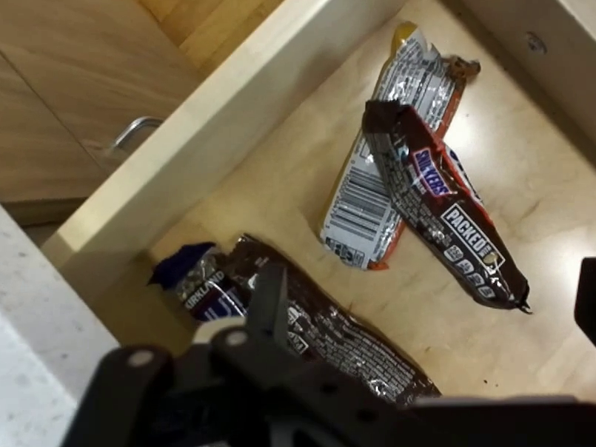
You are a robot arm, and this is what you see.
How far back from the lens is the Kirkland packet at [355, 344]?
28.7 cm
Which of the two, the surface at [174, 407] or the silver-backed packet at [363, 204], is further from the camera?
the silver-backed packet at [363, 204]
Is the surface at [316, 257] out past 70 cm from the camera? (yes/no)
no
how far the Kirkland packet at [355, 344] from the silver-backed packet at [363, 204]
7.6 cm
Depth of the surface at [29, 285] from the viewer?
19.0 cm
Looking at this photo, what's the depth of the surface at [571, 279]?
27.8 cm
How much is the distance from the surface at [29, 285] to the surface at [540, 82]?
24.8 cm
